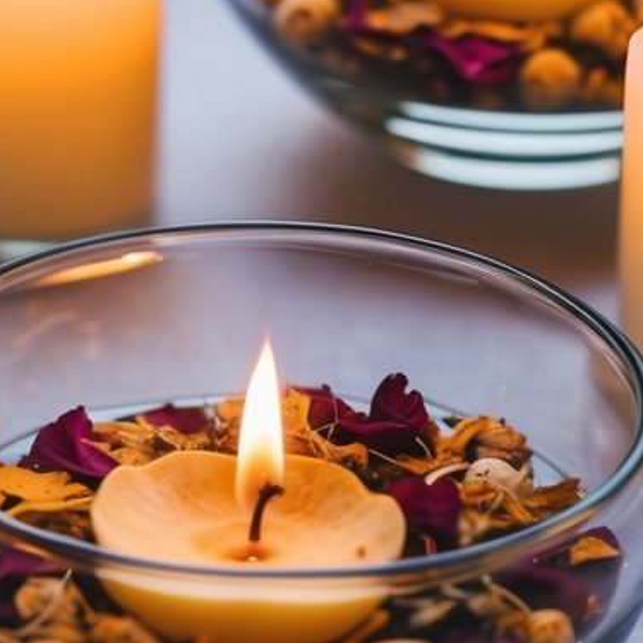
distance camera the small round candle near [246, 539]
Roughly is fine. ~63 cm.
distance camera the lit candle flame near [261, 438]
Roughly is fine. ~62 cm.
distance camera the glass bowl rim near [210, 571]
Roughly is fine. ~57 cm.
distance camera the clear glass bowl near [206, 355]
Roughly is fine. ~69 cm.
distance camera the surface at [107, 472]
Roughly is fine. ~64 cm.
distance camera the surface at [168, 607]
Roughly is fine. ~58 cm.
